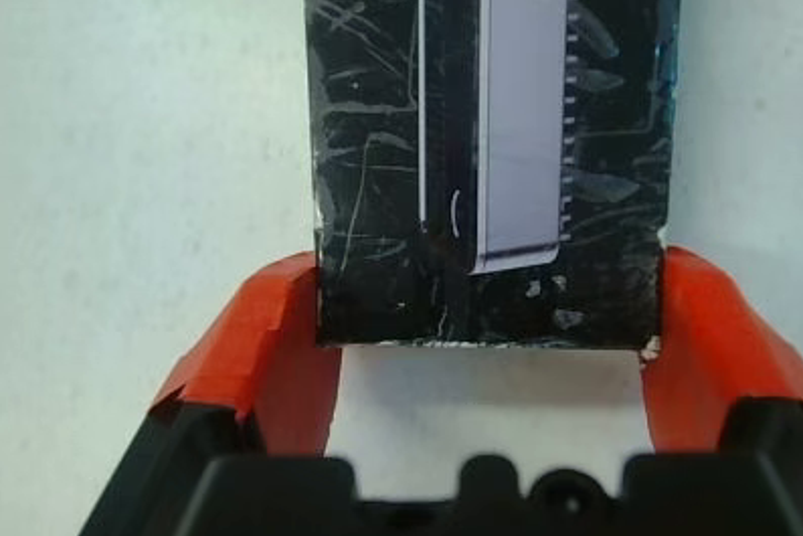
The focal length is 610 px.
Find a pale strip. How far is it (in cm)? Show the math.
Pixel: (522, 57)
Endpoints: (481, 42), (564, 44)
Size in the image = sqrt((564 - 481)**2 + (44 - 42)**2) = 83 px
Real size ~ 1.3 cm
Distance from the camera = focal length * real size / size in the image = 610 * 1.3 / 83 = 9.6 cm
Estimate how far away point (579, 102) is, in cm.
9.7
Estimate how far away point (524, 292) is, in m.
0.101
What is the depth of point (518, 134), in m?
0.098
